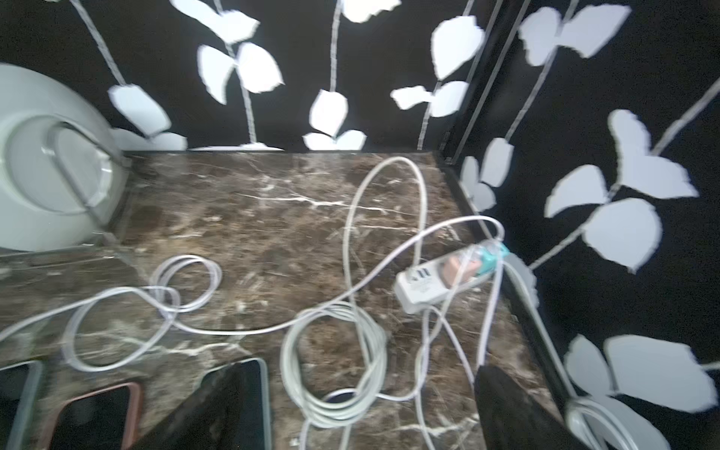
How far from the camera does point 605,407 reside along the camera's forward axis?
317mm

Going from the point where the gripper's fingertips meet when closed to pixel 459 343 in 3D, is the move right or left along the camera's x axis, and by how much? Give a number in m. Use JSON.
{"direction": "right", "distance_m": 0.140}

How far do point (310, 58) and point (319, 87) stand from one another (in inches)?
1.84

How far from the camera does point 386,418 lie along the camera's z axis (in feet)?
0.942

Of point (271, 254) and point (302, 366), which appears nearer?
point (302, 366)

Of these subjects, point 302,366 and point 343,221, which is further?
point 343,221

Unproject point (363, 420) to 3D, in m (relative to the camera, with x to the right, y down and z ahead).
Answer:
(0.009, 0.199, 0.284)

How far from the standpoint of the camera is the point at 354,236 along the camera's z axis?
43.1cm

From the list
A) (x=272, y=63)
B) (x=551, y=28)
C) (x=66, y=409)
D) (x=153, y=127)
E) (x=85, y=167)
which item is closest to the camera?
(x=66, y=409)

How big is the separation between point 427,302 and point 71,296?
0.464m

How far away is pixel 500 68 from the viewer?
1.496ft

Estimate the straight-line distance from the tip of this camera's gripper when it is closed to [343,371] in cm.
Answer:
24.3

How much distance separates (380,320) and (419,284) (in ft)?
0.241

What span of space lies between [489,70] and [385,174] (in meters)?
0.259

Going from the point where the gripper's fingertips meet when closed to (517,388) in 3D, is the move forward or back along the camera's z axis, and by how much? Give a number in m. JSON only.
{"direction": "back", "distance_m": 0.019}

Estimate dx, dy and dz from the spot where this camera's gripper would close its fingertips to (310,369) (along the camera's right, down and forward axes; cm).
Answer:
(-5.6, 10.8, 21.2)

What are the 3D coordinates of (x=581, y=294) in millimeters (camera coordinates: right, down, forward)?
(315, 84, 351)

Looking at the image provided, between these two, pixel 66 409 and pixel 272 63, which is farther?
pixel 272 63

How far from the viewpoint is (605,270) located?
0.322 meters

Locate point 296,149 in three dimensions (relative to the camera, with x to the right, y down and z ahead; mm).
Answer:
(-130, -164, 553)

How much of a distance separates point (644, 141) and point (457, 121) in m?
0.322

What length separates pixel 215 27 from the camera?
1.295 feet

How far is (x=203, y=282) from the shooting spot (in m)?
0.354

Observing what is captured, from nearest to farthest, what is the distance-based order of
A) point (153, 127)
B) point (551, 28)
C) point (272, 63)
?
point (551, 28), point (272, 63), point (153, 127)

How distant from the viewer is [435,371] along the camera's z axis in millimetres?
322

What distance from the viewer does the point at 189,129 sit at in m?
0.506

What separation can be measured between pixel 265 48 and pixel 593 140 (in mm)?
500
